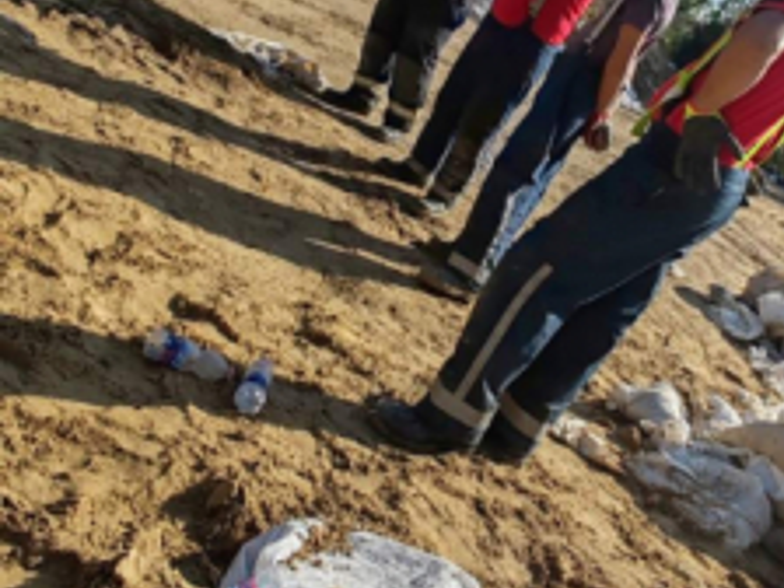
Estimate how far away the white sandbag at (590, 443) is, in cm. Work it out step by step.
Edge pixels: (555, 424), (621, 472)
Physical span ~ 31.4 cm
Span in the image = sqrt((621 - 555)**2 + (472 - 424)**2) = 82 px
Focal length ~ 1000 px
Depth = focal length * physical span / span in the image = 1000 * 31.4 / 82 = 382.9 cm
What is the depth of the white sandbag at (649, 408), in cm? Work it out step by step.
Edge pixels: (610, 411), (687, 411)
Physical span ~ 33.0 cm
Span in the image = 687 - 610 = 77 px
Depth = focal length * physical span / span in the image = 1000 * 33.0 / 77 = 428.6 cm
